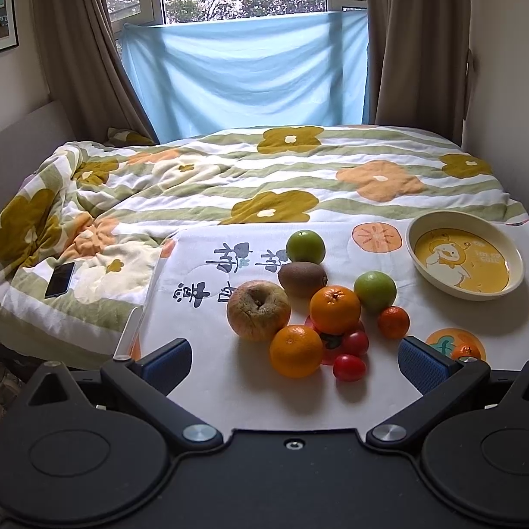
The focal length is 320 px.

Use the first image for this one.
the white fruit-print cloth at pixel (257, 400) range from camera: 32.4 cm
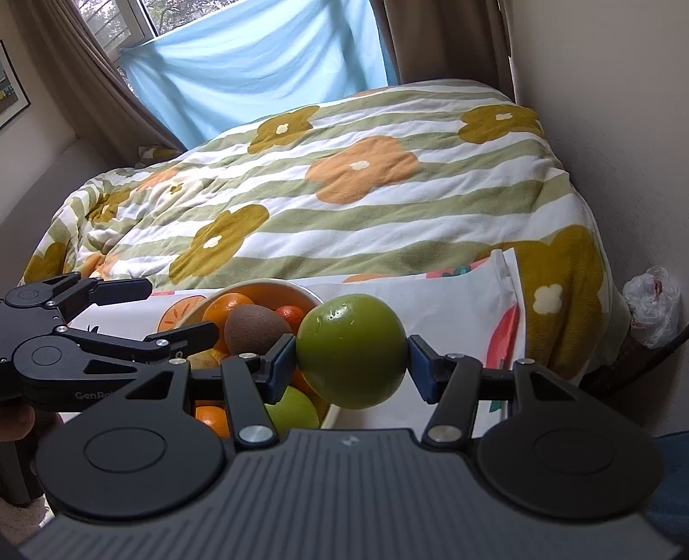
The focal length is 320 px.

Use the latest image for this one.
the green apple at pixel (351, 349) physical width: 4.6 cm
